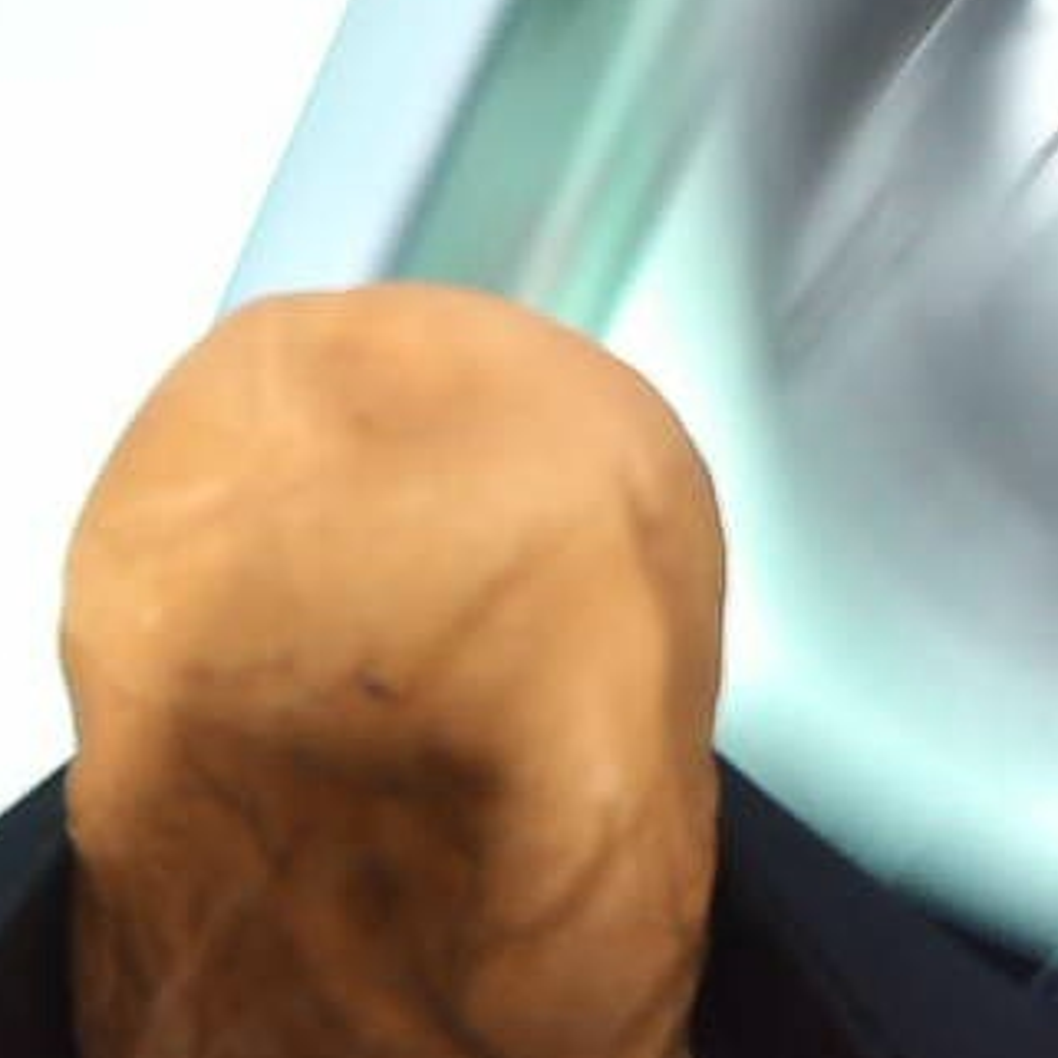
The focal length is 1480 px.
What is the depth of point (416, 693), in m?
0.087
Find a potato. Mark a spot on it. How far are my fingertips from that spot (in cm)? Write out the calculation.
Where the fingertips would meet: at (384, 800), depth ≈ 12.3 cm
Potato: at (393, 614), depth ≈ 8.8 cm
Ahead = object depth − fingertip depth = 8.8 − 12.3 = -3.5 cm
Right of the fingertips ≈ 0.0 cm
Down from the fingertips ≈ -1.9 cm
Straight-line distance = √(ahead² + right² + down²) = √((-3.5)² + 0.0² + (-1.9)²) = 4.0 cm
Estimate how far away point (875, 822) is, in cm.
23.4
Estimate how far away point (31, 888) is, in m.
0.097
